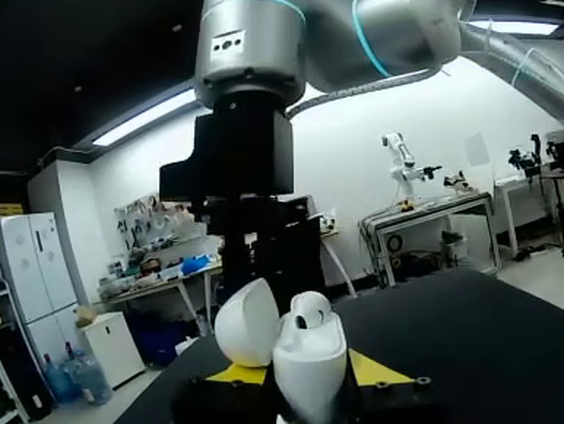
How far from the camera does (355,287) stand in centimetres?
305.0

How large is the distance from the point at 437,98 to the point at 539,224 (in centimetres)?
192.1

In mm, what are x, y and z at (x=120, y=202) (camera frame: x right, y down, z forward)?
(-2053, -153, 3537)

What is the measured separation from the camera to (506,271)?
2.088 meters

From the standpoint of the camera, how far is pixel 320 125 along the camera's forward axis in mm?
3068

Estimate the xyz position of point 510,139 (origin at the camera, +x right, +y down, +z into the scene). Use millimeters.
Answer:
(2489, -870, 2665)

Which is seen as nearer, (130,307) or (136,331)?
(136,331)

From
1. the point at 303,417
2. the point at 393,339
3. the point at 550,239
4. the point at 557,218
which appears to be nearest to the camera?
the point at 303,417

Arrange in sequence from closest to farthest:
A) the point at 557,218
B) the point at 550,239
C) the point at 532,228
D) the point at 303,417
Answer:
the point at 303,417 → the point at 550,239 → the point at 557,218 → the point at 532,228

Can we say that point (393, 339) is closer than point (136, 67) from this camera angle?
Yes

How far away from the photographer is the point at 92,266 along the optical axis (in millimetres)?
3201

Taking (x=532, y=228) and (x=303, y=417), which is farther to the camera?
(x=532, y=228)

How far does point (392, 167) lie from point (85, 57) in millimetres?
3482

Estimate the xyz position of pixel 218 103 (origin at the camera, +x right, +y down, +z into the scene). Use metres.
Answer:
(-0.052, -0.087, 0.232)

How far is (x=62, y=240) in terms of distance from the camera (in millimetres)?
2999

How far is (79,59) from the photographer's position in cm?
256.6

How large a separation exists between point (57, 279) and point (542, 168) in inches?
199.72

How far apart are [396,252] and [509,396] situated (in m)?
2.520

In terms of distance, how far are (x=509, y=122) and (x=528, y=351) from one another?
3.518 meters

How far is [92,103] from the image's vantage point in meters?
3.187

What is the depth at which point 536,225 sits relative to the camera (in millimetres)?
2691

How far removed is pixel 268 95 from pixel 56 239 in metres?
3.759

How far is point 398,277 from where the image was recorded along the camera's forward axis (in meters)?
2.515
